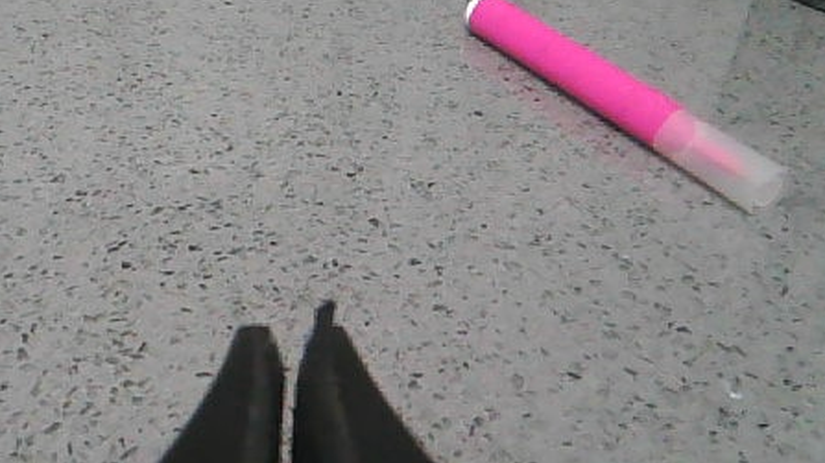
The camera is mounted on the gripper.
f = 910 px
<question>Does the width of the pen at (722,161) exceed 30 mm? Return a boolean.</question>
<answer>False</answer>
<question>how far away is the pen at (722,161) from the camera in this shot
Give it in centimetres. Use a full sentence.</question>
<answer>The z-distance from the camera to the pen at (722,161) is 26.3 cm.</answer>
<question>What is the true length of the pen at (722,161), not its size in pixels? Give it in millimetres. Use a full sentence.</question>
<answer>Based on the photo, the length of the pen at (722,161) is estimated at 127 mm.</answer>
